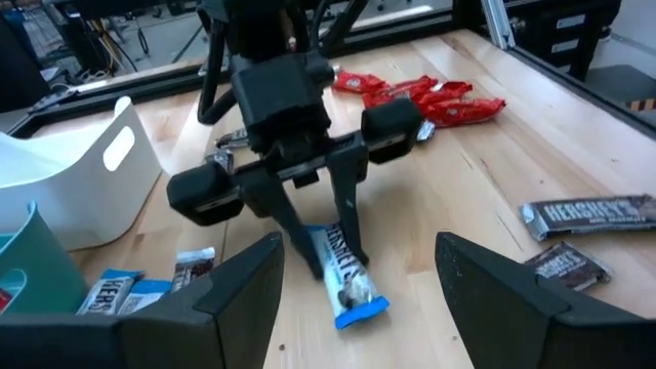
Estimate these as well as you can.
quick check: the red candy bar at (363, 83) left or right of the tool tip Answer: Right.
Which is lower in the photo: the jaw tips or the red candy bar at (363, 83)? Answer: The jaw tips.
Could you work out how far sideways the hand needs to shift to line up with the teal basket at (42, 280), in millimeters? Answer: 193 millimeters left.
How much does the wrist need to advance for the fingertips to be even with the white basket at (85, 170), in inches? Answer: Approximately 5.9 inches.
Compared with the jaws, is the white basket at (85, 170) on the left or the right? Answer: Left.
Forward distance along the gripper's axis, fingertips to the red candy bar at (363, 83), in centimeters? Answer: Approximately 33.7 centimeters.
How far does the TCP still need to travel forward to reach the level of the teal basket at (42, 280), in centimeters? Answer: Approximately 7.8 centimeters.
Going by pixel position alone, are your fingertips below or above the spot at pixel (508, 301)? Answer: Above.
